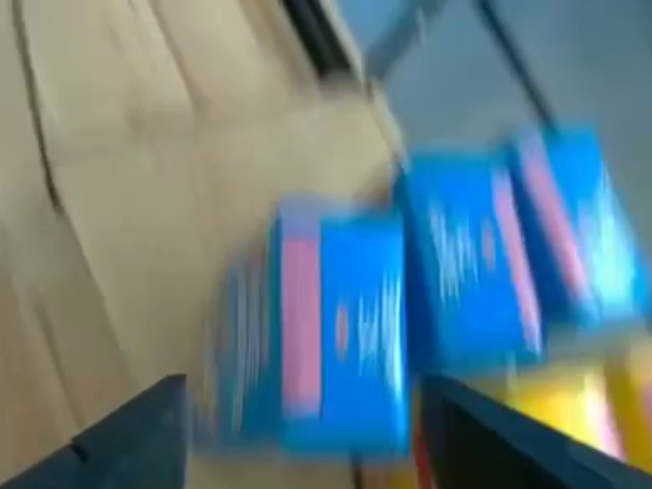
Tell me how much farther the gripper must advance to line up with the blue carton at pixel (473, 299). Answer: About 0.067 meters.
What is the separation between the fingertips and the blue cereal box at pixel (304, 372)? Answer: About 0.043 meters.
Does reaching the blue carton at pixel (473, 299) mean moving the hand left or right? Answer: Right.
